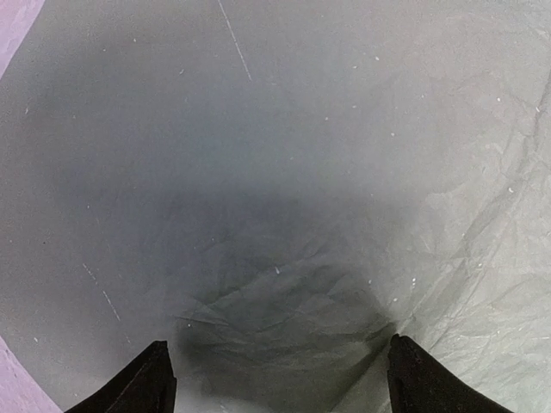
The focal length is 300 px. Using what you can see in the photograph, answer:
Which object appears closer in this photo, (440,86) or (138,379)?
(138,379)

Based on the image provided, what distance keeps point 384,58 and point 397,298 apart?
85 mm

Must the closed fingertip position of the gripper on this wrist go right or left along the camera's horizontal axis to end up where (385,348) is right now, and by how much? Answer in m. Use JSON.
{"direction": "right", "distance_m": 0.037}

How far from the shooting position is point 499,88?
0.09m

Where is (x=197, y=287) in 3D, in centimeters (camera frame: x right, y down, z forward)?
(-2.8, 2.8, 10.2)

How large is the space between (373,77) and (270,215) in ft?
0.20

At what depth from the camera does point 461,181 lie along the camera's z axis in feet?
0.30

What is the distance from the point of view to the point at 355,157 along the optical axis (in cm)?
9.8

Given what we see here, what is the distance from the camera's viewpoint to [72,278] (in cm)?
10.9

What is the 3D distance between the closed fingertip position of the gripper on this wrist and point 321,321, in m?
0.02

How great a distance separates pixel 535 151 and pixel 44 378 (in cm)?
25.6

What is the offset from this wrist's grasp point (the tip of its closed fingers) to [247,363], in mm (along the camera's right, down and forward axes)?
(-12, 6, 5)

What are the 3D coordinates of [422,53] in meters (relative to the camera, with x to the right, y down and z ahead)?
(0.055, -0.058, 0.095)

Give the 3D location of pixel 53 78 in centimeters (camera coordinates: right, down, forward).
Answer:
(-11.1, -6.4, 11.4)

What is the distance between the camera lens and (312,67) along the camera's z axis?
0.328ft

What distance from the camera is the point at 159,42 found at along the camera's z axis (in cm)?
10.7

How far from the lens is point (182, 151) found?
4.12 inches

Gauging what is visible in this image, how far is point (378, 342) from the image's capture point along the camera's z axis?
95mm

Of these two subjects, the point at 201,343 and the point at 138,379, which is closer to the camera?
the point at 138,379

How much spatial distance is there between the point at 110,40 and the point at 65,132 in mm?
47

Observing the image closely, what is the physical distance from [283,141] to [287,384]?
86 millimetres

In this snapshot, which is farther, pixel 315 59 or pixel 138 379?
pixel 315 59

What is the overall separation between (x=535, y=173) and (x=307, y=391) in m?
0.12

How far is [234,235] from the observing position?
0.10 meters

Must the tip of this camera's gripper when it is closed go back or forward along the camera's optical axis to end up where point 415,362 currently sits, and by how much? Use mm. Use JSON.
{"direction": "back", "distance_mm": 21}
